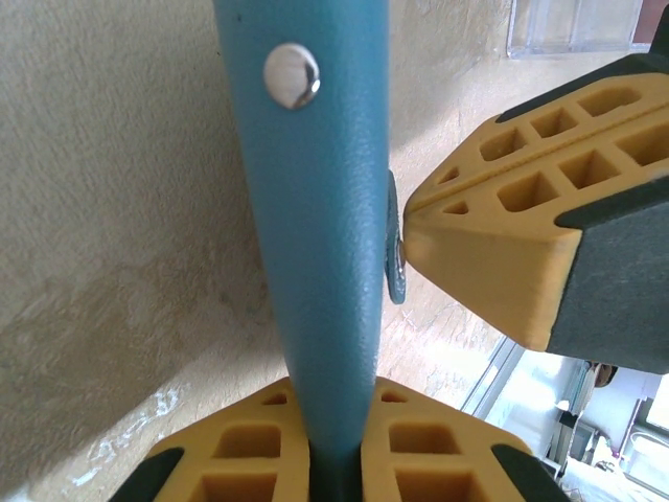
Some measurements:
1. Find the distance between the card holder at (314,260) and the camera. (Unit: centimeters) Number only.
5.1
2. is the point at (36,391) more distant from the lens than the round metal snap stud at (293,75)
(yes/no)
yes
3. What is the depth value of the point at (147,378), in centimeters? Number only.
9.3
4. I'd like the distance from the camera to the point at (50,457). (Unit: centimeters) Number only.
8.1
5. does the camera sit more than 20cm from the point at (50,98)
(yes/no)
no
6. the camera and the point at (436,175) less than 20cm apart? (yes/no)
yes
